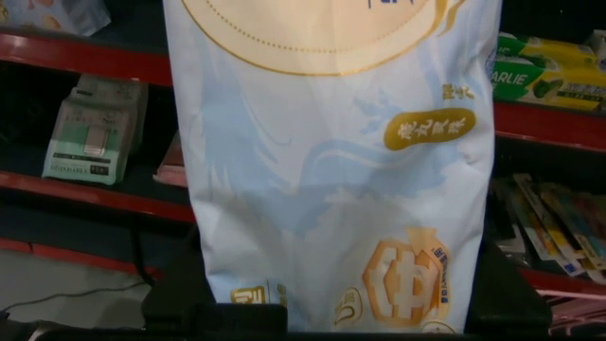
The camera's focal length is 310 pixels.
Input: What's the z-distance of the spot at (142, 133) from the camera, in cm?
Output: About 83.5 cm.
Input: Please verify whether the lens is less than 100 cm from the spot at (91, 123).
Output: yes
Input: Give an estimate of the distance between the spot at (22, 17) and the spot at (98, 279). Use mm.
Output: Roughly 975 mm in a straight line.
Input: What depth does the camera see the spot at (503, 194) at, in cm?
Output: I'd say 73.5 cm.
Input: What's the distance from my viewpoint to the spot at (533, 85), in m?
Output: About 0.354 m.
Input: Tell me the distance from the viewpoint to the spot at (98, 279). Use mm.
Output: About 1097 mm.
